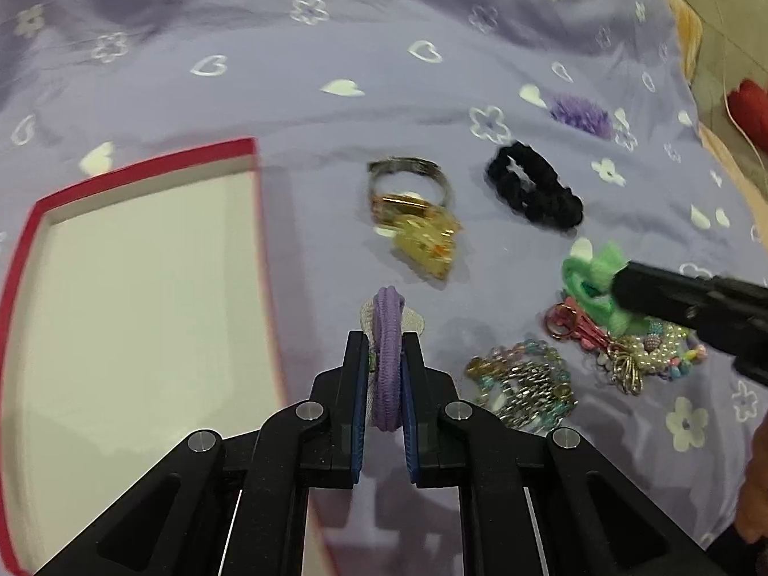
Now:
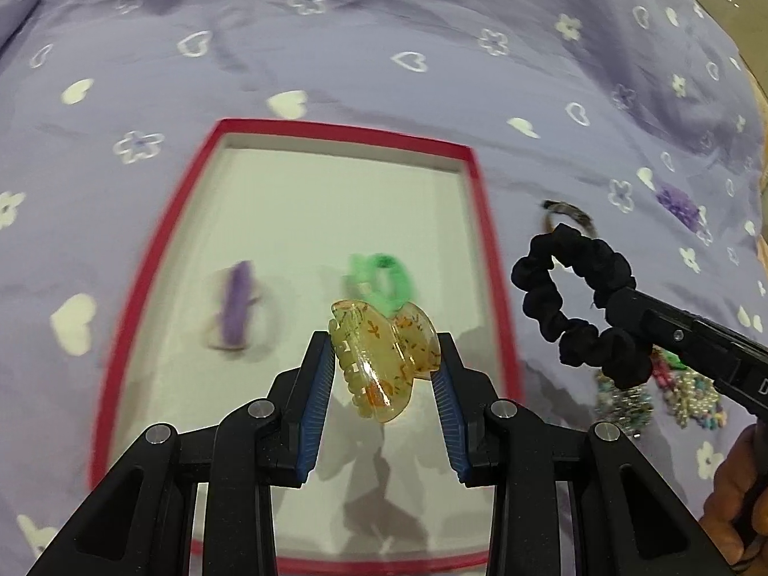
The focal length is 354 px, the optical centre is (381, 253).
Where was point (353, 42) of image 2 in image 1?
[153, 70]
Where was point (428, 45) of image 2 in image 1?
[231, 42]
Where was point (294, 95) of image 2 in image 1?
[102, 148]
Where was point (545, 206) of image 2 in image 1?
[370, 170]
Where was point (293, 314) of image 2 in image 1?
[97, 378]
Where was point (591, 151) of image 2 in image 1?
[444, 86]
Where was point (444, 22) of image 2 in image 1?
[249, 11]
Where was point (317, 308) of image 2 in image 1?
[114, 366]
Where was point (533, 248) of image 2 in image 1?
moved
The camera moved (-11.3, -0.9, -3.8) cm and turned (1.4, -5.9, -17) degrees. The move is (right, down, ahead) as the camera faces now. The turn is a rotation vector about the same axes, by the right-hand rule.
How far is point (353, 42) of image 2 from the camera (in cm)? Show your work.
Match in image 1: (153, 70)
Lens distortion: too large to triangulate
Estimated depth ≈ 34.0 cm
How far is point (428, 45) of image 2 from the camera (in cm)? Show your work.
Match in image 1: (231, 42)
Lens distortion: too large to triangulate
Estimated depth ≈ 36.5 cm
